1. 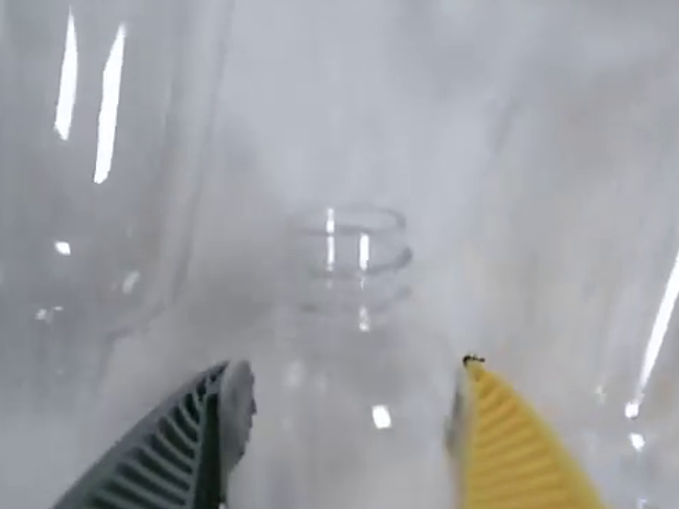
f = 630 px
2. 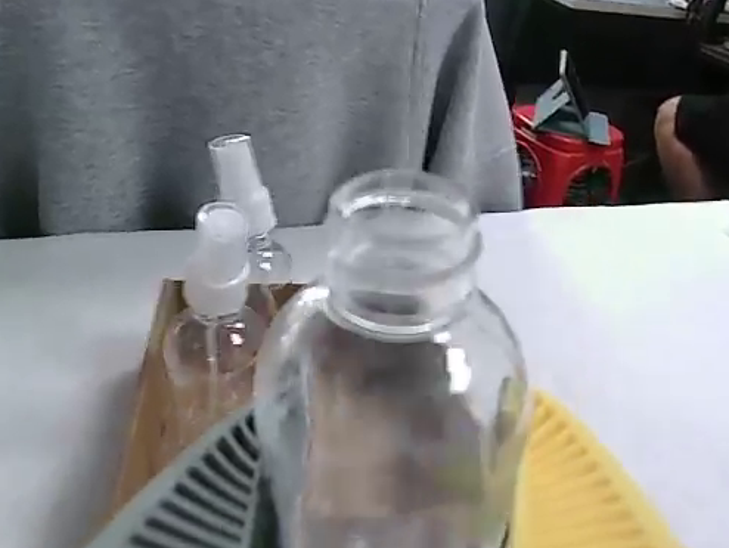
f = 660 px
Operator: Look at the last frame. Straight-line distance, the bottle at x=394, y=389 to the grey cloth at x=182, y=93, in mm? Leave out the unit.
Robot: 395
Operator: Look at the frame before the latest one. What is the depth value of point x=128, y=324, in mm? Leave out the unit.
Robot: 147
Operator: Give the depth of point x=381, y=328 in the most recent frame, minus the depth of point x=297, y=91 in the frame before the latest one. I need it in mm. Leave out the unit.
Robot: -44
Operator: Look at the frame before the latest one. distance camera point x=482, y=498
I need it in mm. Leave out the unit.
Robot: 91
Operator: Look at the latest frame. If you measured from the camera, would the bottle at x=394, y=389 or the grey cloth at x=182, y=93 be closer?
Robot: bottle
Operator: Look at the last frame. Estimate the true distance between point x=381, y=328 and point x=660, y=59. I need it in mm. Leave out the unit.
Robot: 2169
